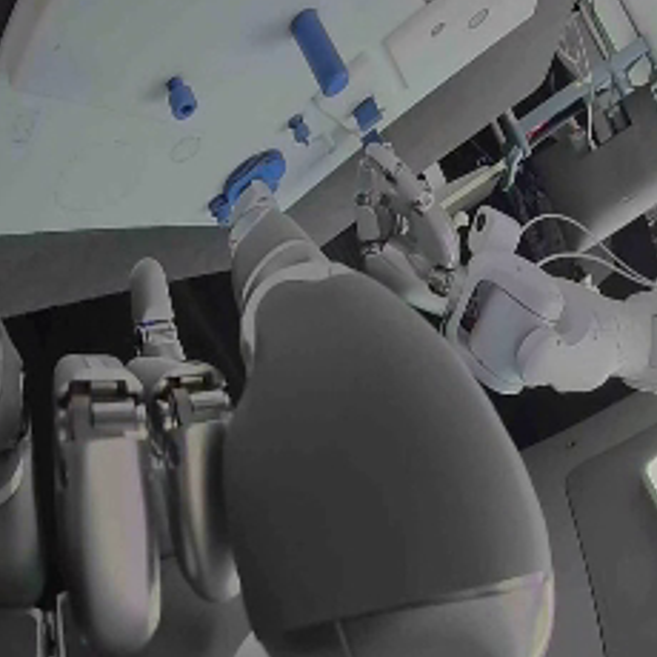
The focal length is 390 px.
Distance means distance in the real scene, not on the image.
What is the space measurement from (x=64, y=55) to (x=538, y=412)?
295.6cm

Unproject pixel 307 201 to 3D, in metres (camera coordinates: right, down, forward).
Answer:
(-0.027, -0.139, 0.516)

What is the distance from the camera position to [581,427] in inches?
90.22

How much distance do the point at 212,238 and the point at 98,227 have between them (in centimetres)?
18.6

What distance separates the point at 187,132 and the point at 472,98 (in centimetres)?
45.4

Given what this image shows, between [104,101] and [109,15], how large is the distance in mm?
41

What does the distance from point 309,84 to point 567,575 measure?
6.970 feet

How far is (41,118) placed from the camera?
0.444 ft

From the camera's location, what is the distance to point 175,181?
26.7 centimetres

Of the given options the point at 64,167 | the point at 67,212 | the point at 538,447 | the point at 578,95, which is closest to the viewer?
the point at 64,167

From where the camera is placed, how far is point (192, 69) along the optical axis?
161 millimetres

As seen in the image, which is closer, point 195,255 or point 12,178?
point 12,178

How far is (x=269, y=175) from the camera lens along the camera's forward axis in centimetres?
32.8

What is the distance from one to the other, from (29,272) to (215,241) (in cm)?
23.1

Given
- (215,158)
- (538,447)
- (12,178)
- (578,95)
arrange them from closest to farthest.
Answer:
(12,178) < (215,158) < (578,95) < (538,447)

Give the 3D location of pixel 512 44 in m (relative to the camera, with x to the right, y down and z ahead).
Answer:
(0.240, -0.274, 0.407)

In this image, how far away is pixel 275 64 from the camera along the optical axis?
197 mm

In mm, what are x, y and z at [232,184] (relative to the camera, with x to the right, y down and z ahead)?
(-80, -100, 314)

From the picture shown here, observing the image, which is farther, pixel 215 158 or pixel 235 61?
pixel 215 158

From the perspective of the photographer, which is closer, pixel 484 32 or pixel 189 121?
pixel 189 121

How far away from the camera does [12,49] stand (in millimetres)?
95

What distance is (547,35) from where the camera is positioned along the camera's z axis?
0.434 m

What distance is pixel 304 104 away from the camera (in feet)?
0.927
